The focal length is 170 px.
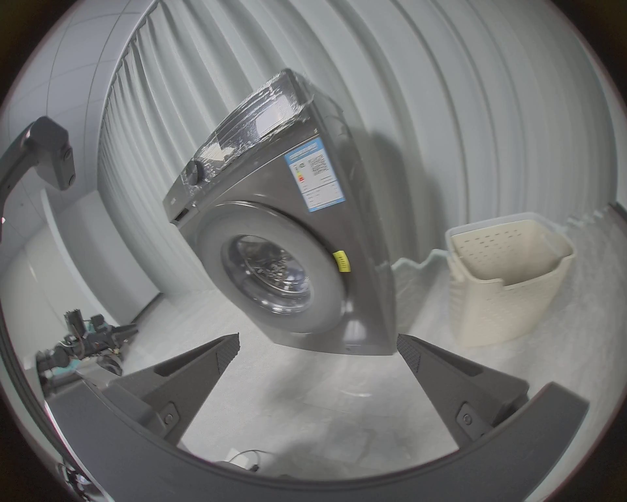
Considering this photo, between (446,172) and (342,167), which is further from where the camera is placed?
(446,172)

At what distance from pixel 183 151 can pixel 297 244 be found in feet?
3.963

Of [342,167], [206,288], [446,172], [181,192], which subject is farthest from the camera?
[206,288]

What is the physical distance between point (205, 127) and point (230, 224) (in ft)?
2.906

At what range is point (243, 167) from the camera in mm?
292

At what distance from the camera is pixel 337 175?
0.259 meters

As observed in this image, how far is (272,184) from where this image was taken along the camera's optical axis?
29.9 cm

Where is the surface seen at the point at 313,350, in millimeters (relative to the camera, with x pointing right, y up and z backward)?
(-1, -449, -702)

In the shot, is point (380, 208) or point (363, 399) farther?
point (380, 208)

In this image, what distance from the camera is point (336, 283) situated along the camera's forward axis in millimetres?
399

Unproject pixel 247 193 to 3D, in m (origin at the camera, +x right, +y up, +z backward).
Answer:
(-0.139, 0.118, -0.329)

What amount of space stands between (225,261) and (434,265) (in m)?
0.988

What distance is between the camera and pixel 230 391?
2.130 ft

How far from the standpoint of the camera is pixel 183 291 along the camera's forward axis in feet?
7.243

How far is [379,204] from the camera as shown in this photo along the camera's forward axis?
30.48 inches

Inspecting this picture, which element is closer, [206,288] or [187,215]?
[187,215]

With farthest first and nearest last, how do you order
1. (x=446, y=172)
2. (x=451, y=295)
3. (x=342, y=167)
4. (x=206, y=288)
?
(x=206, y=288), (x=446, y=172), (x=451, y=295), (x=342, y=167)

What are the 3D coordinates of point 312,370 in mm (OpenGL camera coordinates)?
(-9, -509, -632)

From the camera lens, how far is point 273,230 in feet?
1.179

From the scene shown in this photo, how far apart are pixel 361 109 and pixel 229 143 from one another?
615mm

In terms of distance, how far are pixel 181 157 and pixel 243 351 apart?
135.1 centimetres

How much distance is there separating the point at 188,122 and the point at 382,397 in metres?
1.684

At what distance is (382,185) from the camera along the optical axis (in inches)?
28.49
